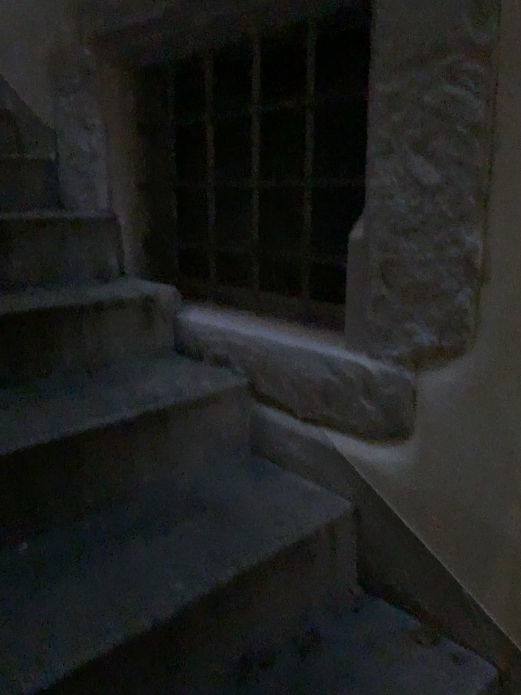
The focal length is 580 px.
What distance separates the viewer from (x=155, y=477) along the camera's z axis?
4.00 ft

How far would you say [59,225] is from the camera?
5.42 ft

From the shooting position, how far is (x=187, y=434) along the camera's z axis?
126 centimetres

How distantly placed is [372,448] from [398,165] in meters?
0.52

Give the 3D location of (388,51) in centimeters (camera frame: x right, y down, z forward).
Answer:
(21, -48, 97)

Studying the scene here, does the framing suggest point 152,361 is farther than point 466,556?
Yes

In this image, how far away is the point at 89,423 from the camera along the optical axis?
1.10 meters

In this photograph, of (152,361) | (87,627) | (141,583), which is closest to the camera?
(87,627)

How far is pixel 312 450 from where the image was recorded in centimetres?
124

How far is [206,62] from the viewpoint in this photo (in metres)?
1.55

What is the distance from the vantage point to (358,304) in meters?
1.13

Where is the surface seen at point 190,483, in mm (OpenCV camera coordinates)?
(-145, 299, 1222)

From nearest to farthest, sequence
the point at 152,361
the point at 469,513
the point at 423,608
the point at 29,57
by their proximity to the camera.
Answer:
the point at 469,513 → the point at 423,608 → the point at 152,361 → the point at 29,57

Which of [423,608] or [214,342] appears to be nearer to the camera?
[423,608]

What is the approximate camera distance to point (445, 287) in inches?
37.7

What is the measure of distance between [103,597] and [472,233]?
79 centimetres

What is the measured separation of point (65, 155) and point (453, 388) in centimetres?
148

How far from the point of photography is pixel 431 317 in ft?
3.24

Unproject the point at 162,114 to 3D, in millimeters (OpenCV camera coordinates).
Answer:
(-285, -667, 1729)

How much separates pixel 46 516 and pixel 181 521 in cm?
24

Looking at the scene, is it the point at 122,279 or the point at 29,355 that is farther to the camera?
the point at 122,279

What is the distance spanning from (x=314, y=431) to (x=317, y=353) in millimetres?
174

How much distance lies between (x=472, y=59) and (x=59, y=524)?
102cm
